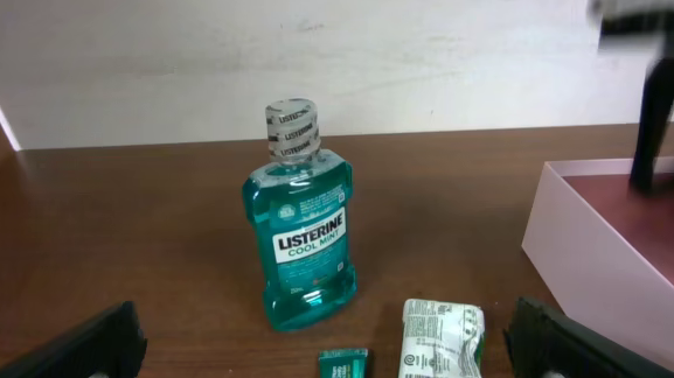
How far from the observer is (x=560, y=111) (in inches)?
23.87

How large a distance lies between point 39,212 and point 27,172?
0.148 m

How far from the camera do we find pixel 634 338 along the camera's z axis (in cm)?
22.6

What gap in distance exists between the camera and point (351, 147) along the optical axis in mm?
582

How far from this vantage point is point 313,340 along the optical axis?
0.948 ft

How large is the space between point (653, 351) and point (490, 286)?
124 millimetres

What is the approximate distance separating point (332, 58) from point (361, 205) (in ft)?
0.804

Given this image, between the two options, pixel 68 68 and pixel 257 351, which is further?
pixel 68 68

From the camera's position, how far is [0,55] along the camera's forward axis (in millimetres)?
550

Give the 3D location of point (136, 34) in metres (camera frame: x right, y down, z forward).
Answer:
(-0.292, -0.225, 0.537)

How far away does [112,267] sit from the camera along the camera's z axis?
0.368 metres

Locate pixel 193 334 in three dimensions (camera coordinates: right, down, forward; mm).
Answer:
(-114, 115, 297)

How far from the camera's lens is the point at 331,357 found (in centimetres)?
26.7

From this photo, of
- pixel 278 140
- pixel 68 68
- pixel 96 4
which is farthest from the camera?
pixel 68 68

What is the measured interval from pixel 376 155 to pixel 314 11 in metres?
0.221

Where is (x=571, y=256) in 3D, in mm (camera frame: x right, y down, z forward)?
(176, 50, 287)

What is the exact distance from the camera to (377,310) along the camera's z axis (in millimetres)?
311

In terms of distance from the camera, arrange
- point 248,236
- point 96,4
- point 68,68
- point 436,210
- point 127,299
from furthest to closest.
point 68,68 → point 96,4 → point 436,210 → point 248,236 → point 127,299

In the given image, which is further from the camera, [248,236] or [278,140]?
[248,236]

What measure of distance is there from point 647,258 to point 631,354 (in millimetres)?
366

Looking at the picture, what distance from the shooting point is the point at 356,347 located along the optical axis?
0.925ft

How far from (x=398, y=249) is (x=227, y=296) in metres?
0.167

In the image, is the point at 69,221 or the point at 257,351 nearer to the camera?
the point at 257,351
